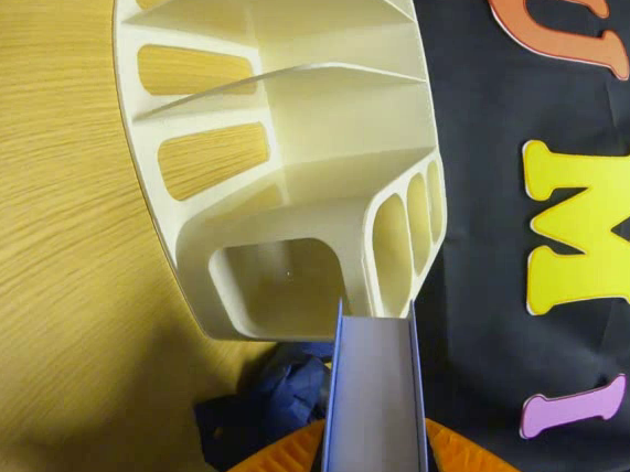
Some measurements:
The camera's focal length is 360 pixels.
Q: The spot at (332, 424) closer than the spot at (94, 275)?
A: Yep
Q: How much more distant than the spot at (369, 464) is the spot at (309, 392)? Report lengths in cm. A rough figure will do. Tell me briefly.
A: Around 20 centimetres, I think.
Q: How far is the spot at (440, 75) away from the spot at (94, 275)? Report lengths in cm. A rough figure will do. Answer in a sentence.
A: It's about 57 centimetres.
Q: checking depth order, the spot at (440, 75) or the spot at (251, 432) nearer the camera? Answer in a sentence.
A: It looks like the spot at (251, 432) is nearer.
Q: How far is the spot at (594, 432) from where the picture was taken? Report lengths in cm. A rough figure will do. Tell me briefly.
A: Roughly 49 centimetres.
